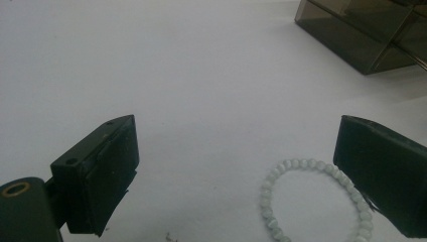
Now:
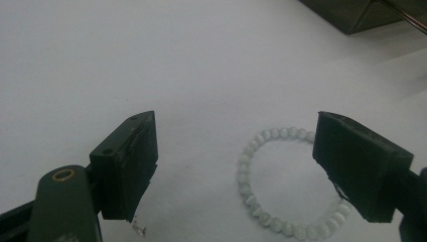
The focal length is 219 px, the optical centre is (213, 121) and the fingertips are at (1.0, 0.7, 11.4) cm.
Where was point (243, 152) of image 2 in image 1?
[266, 179]
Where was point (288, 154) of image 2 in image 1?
[308, 184]
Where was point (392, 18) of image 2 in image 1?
[407, 62]
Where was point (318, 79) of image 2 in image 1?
[337, 115]
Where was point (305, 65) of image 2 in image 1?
[324, 101]
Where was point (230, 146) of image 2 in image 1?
[253, 172]
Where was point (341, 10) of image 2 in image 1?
[359, 52]
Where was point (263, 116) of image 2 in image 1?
[284, 146]
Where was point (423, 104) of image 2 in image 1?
out of view
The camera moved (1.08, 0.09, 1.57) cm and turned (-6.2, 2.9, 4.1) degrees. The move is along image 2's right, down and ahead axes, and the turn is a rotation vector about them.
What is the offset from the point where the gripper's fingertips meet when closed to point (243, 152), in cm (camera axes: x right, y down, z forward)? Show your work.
Match in image 1: (266, 179)
Lens distortion: small
With the camera's turn undone = (266, 179) rotated by (6.2, -2.9, -4.1) degrees = (256, 150)
Shift in x = 256 − 243 = 13 px
Pixels from centre = 256 − 213 = 43 px
Depth = (focal length × move right − pixels from centre × move ahead) ÷ shift = (219 × 1.08 − 43 × 1.57) ÷ 13 = (236.52 − 67.51) ÷ 13 = 169.01 ÷ 13 = 13.0 cm
Right of the camera = (x − centre x) × depth ÷ focal length = (243 − 213) × 13.0 ÷ 219 = 1.8 cm
Down from the camera = (y − centre y) × depth ÷ focal length = (152 − 121) × 13.0 ÷ 219 = 1.8 cm
From the fingertips = (right, down, depth) − fingertips = (1.8, 1.8, 13.0) − (1.0, 0.7, 11.4) = (0.8, 1.1, 1.6) cm
If I closed now, would that point be between the fingertips? maybe
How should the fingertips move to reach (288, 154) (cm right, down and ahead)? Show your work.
Match in image 1: (308, 184)
Lens distortion: small
With the camera's turn undone = (308, 184) rotated by (6.2, -2.9, -4.1) degrees = (296, 152)
Shift in x = 296 − 288 = 8 px, too small to triangulate
Estimated depth ≈ 13.1 cm
Right of the camera = (x − centre x) × depth ÷ focal length = (288 − 213) × 13.1 ÷ 219 = 4.5 cm
Down from the camera = (y − centre y) × depth ÷ focal length = (154 − 121) × 13.1 ÷ 219 = 2.0 cm
From the fingertips = (right, down, depth) − fingertips = (4.5, 2.0, 13.1) − (1.0, 0.7, 11.4) = (3.5, 1.3, 1.7) cm
If I closed now, would that point be between the fingertips? maybe
